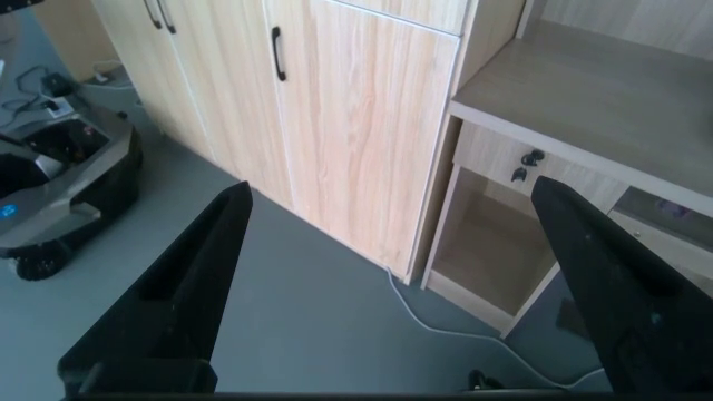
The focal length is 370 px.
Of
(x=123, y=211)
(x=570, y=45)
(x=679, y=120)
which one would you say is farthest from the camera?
(x=123, y=211)

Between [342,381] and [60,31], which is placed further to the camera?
[60,31]

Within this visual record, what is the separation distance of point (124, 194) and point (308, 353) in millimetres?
743

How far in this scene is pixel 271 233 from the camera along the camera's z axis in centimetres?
112.5

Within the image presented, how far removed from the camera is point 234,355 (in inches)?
35.37

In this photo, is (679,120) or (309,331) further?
(309,331)

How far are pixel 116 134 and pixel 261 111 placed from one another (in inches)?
21.25

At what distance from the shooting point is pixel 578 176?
553 millimetres

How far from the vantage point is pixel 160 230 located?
43.60 inches

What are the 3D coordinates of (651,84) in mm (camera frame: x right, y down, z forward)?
(513, -212, 628)

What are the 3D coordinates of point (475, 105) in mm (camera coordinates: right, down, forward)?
(192, -161, 580)

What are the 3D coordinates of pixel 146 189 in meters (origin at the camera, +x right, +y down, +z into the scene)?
(-0.684, -0.055, 1.205)

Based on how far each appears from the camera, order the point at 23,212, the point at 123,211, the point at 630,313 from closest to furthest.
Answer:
1. the point at 630,313
2. the point at 23,212
3. the point at 123,211

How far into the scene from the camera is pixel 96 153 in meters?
1.056

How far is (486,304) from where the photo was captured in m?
0.899

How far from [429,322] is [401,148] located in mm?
496

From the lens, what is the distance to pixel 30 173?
101.5 centimetres

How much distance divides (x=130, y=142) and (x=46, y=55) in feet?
2.959

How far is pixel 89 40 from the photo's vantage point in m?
1.458

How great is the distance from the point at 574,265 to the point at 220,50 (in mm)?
902

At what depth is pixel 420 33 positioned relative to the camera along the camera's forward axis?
1.810 feet

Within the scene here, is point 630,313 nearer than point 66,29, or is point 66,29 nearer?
point 630,313

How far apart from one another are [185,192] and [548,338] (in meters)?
1.149
